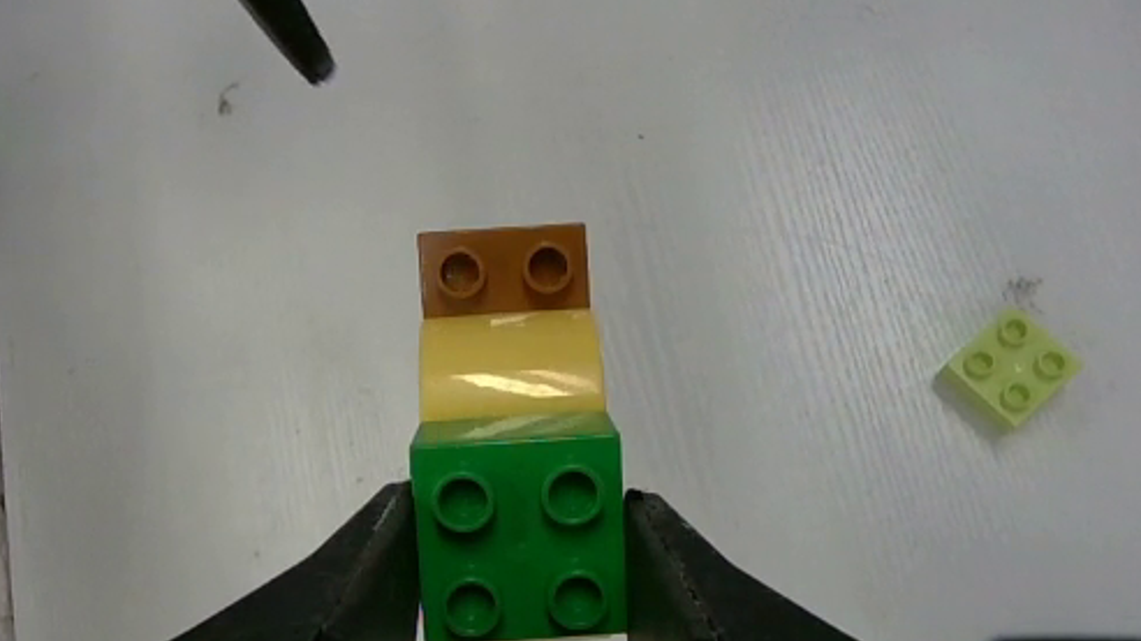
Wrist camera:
Prompt: How wide does the hand have to open to take the lime brick at column 1010, row 366, in metres?
Response: Just about 0.034m.

Prompt: Of the lime brick at column 1010, row 366 and the dark green brick at column 517, row 494, which sits deeper in the scene?
Response: The farther one is the lime brick.

